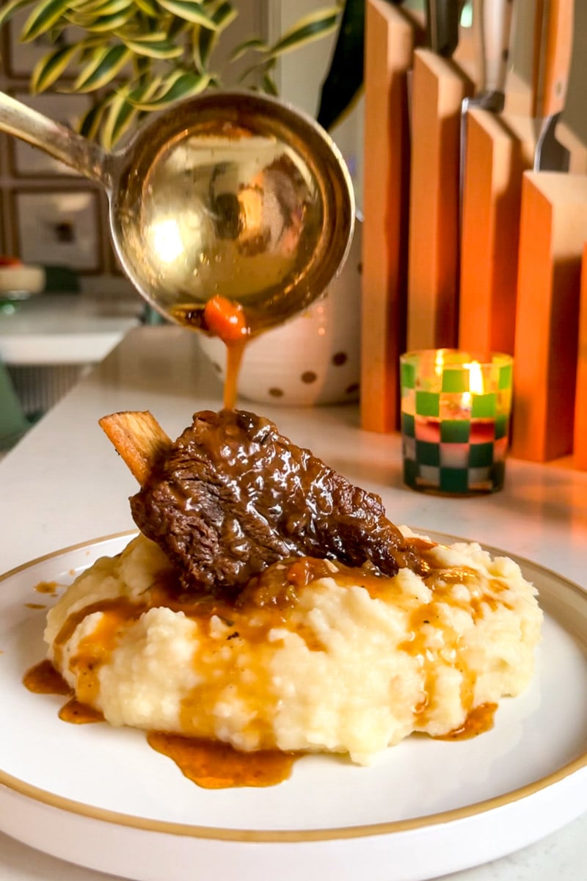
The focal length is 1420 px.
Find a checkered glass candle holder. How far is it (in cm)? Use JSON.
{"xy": [454, 419], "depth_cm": 74.6}
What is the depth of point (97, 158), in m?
0.69
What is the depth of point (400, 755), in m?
0.48
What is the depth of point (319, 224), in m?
0.74
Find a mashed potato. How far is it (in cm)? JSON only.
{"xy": [299, 652], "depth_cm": 49.5}
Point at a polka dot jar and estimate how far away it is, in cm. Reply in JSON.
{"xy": [305, 349], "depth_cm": 91.6}
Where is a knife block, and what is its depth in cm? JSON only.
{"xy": [433, 200], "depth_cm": 80.0}
